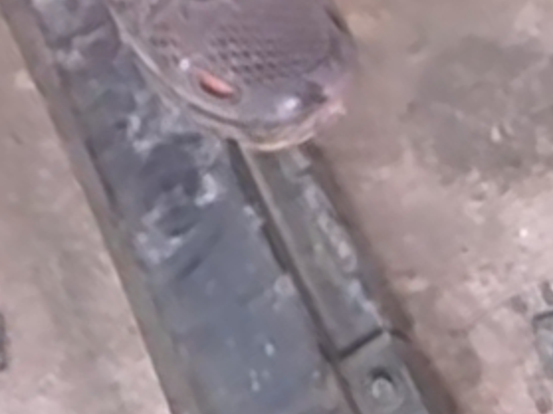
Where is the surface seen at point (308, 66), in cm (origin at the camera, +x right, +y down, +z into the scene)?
(1.6, -7.0, 61.9)

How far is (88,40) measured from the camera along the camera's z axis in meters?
0.690

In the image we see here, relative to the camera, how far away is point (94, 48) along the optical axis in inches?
27.03

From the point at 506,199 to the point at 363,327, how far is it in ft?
0.493

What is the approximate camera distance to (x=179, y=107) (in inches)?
25.74

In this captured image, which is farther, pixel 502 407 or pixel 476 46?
pixel 476 46

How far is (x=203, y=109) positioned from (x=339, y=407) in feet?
0.541

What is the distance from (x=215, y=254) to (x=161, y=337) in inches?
1.99

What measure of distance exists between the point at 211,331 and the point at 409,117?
19.2 centimetres

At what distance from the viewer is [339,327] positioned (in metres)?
0.597

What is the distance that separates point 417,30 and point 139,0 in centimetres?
19.4

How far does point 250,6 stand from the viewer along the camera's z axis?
2.083 ft

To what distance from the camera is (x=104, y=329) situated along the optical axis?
2.240 feet

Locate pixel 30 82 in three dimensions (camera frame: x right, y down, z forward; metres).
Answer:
(-0.142, -0.073, 0.743)

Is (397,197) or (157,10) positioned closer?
(157,10)

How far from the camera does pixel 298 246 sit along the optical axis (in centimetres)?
62.0

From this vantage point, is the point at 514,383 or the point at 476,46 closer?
the point at 514,383

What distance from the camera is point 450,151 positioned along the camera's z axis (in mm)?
714

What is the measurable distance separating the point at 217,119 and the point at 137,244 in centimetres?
7.6

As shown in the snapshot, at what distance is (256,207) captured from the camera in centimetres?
62.7

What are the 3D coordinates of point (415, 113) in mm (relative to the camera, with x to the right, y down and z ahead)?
(81, -55, 726)
